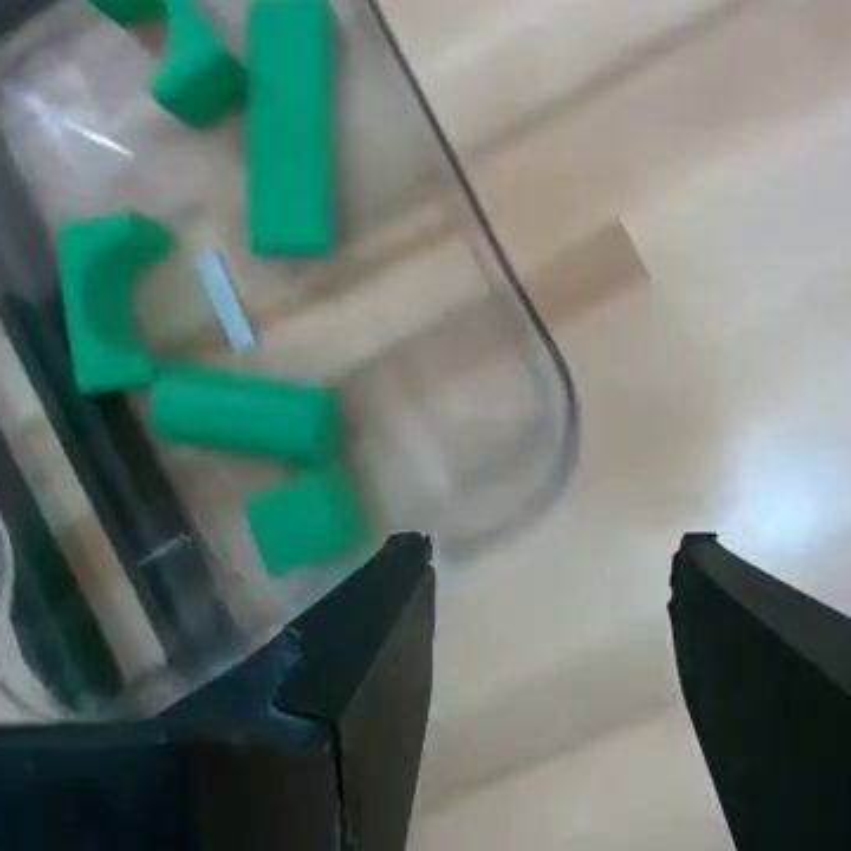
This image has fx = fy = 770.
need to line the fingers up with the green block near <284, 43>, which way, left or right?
Left
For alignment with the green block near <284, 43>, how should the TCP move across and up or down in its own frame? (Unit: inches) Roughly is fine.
3in to the left / 4in up
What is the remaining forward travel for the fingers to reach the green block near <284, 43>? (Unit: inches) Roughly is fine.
8in
